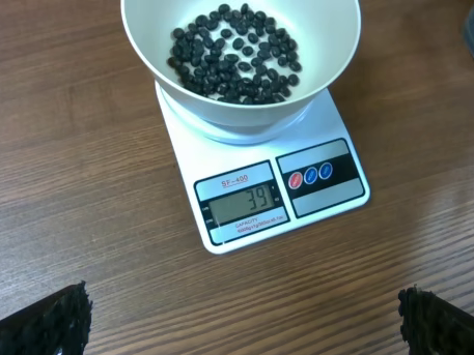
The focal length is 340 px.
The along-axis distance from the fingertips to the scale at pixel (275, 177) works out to 7.5 inches.
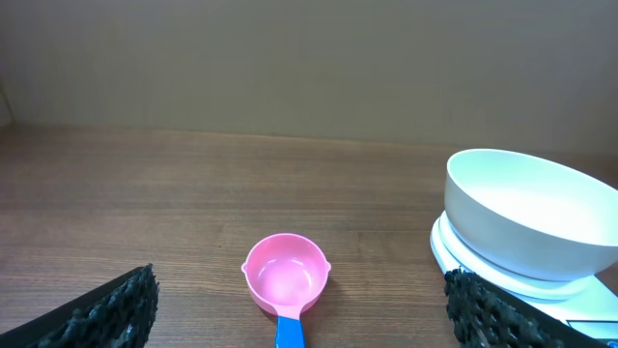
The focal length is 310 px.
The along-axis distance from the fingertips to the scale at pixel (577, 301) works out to 5.3 inches.
